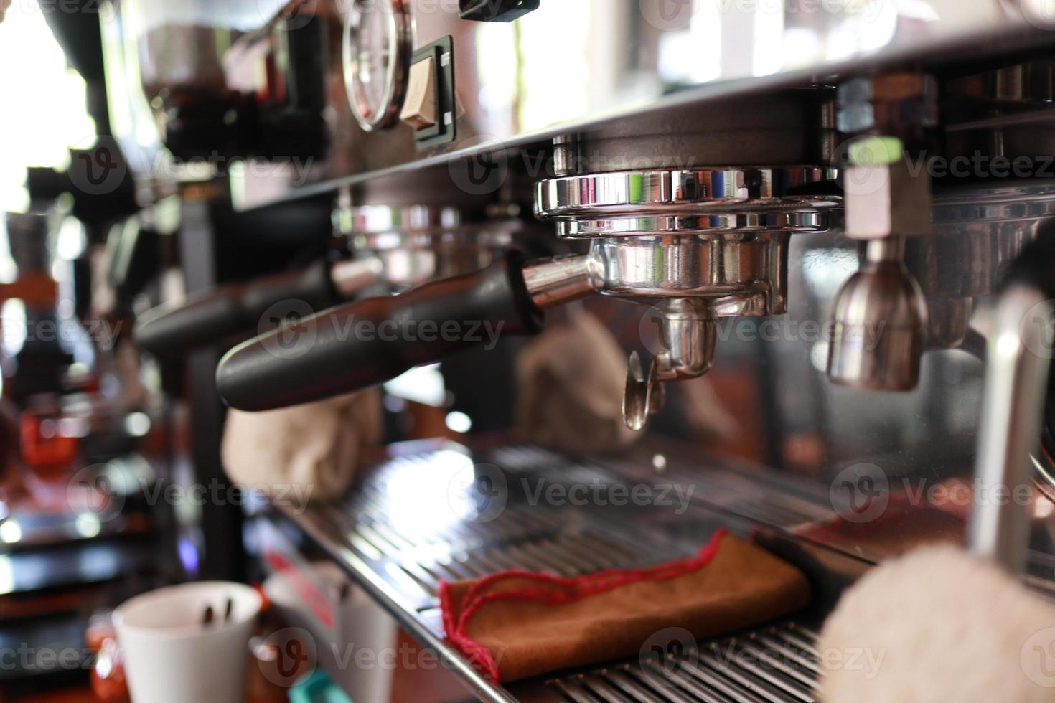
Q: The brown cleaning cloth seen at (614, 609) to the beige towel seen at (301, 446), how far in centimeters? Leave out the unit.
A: 25.1
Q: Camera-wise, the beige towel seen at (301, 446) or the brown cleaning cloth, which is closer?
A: brown cleaning cloth
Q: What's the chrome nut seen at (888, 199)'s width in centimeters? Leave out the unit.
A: 2.3
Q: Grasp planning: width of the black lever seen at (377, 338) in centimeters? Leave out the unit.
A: 3.0
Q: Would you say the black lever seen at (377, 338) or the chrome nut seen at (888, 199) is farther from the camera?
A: black lever
